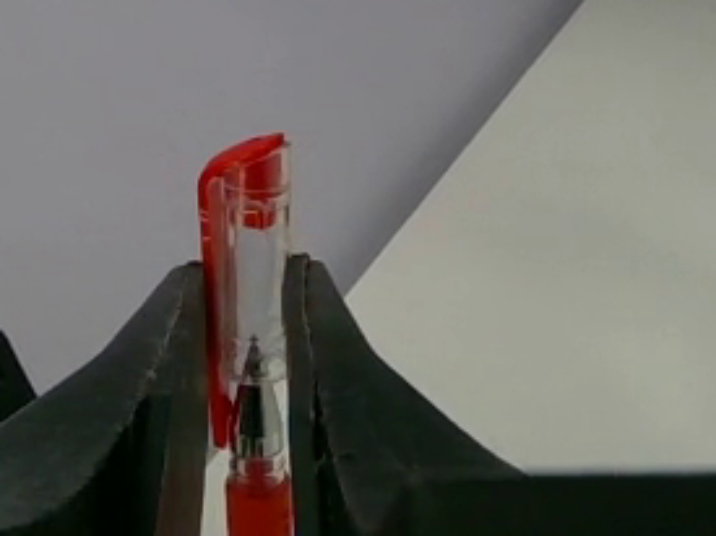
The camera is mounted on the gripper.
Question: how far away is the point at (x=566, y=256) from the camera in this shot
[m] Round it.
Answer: 0.60 m

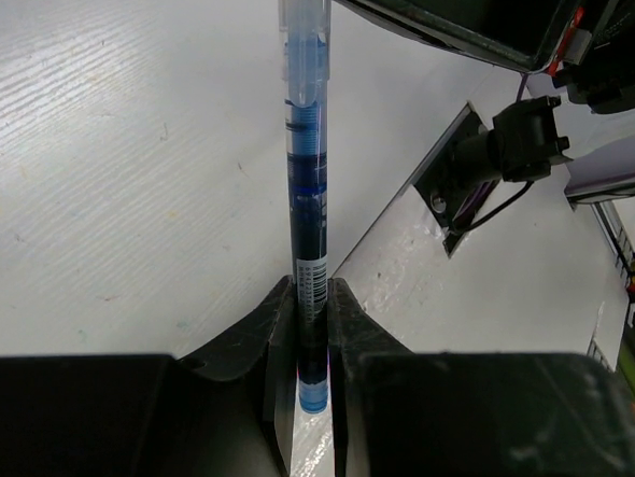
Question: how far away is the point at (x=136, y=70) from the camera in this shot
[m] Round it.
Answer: 0.33 m

